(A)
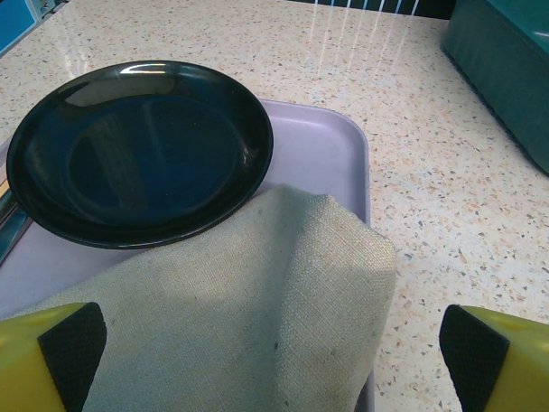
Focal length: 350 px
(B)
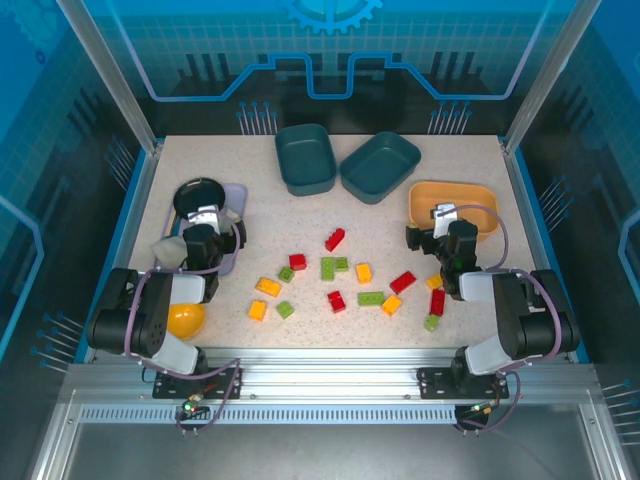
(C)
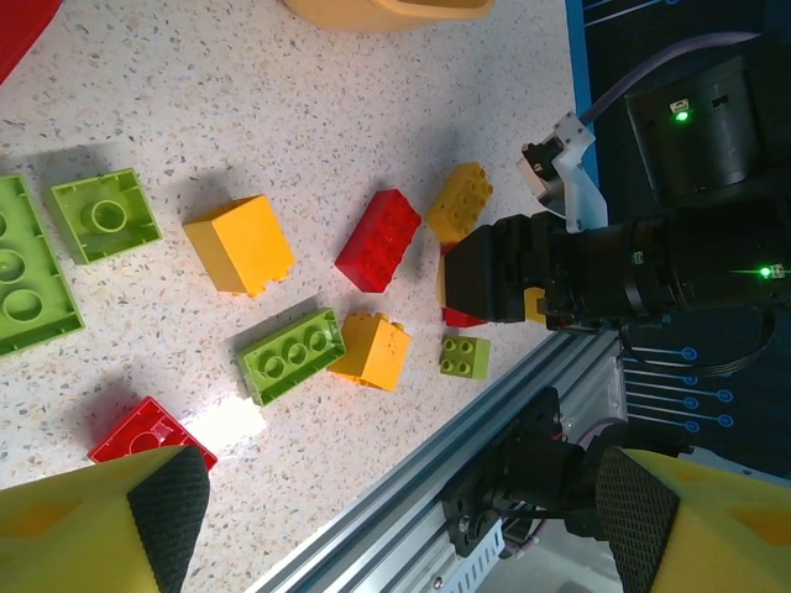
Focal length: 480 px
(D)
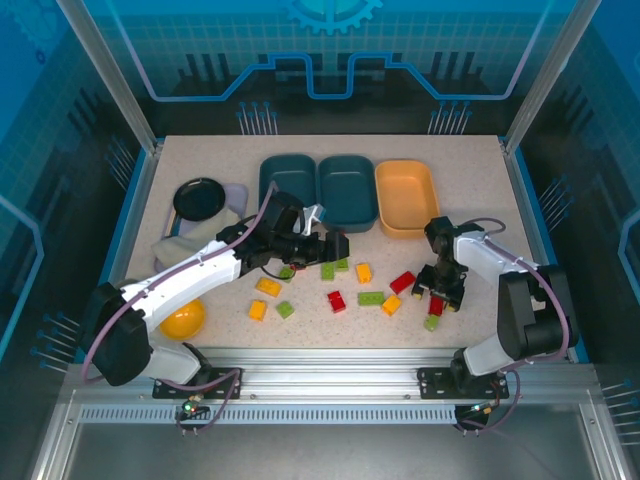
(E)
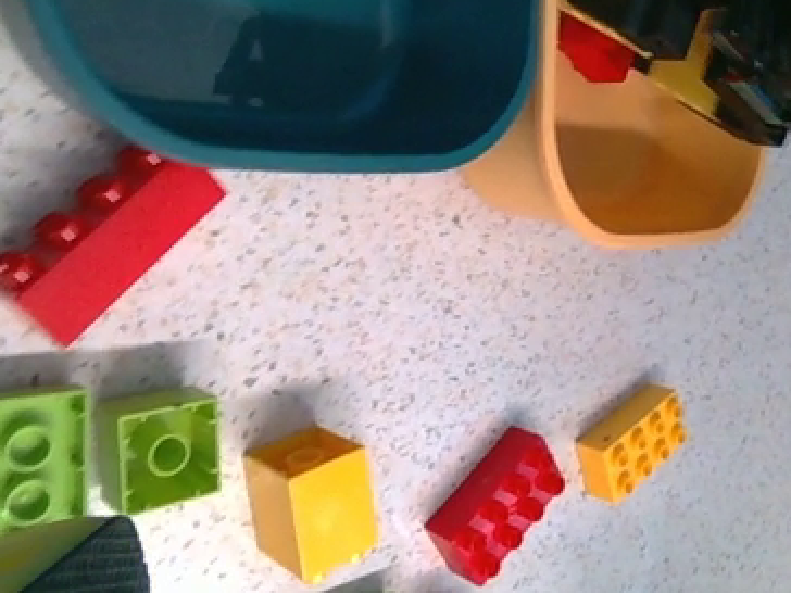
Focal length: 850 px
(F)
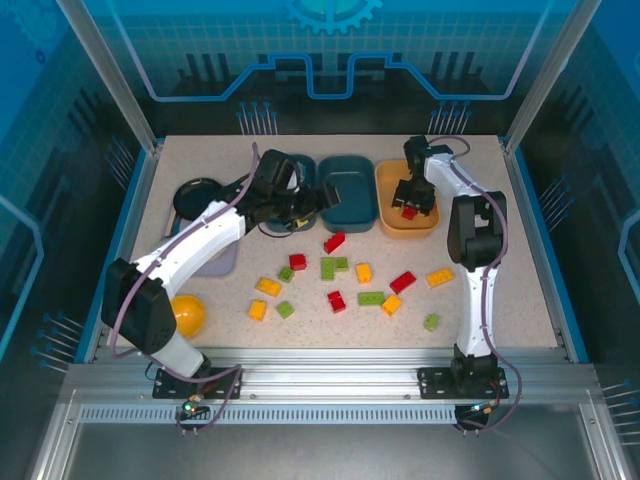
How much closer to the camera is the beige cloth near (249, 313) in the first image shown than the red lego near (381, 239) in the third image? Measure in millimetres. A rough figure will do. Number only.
165

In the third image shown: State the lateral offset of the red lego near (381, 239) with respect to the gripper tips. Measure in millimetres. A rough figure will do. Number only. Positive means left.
14

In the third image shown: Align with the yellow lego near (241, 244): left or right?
left

